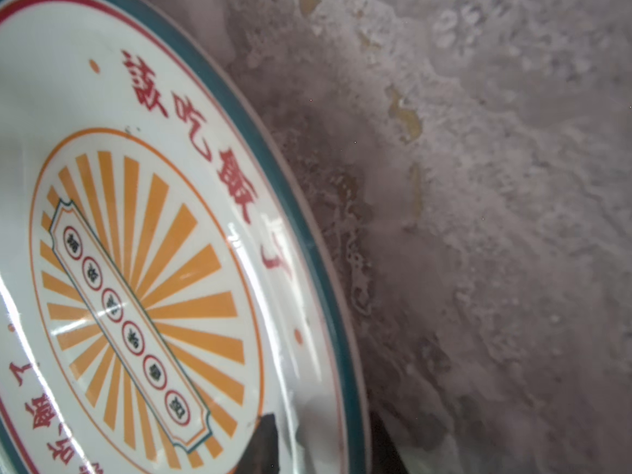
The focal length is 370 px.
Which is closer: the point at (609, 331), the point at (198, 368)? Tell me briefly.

Closer: the point at (609, 331)

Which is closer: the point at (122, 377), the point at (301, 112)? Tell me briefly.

Closer: the point at (301, 112)

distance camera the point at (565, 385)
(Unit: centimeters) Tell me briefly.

Approximately 7.4 centimetres.

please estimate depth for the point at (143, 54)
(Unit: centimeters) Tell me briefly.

8.5 centimetres.

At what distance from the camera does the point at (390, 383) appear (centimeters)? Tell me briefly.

9.3 centimetres or so.

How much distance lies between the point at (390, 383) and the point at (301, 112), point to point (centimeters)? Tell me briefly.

Straight line: 6.7 centimetres.

